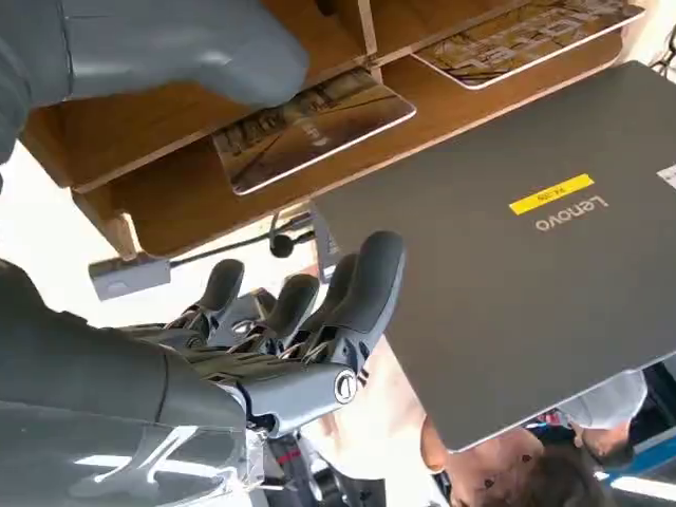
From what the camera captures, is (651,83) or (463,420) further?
(651,83)

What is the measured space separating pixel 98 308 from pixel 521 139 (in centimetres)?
44.8

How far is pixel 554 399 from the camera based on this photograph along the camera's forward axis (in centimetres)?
29.2

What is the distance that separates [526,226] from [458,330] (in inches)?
4.17

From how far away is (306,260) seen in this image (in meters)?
0.559

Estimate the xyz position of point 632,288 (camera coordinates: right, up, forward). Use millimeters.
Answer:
(203, -25, 327)

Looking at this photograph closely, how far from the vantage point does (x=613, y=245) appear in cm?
34.8

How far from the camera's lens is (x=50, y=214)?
0.986 feet

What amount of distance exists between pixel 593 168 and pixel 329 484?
190.2 centimetres

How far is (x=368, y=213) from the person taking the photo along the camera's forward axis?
1.298ft

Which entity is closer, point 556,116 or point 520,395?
point 520,395

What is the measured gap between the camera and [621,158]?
39.3 cm

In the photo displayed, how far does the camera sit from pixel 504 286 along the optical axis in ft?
1.117

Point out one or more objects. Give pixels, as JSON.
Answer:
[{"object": "printed rectangular card", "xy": [315, 124]}]

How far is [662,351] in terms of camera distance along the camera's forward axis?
0.986 feet

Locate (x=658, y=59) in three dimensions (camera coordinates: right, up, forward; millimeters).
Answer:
(338, 205, 503)

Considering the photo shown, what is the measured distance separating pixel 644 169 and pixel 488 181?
0.121 m

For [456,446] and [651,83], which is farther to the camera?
[651,83]
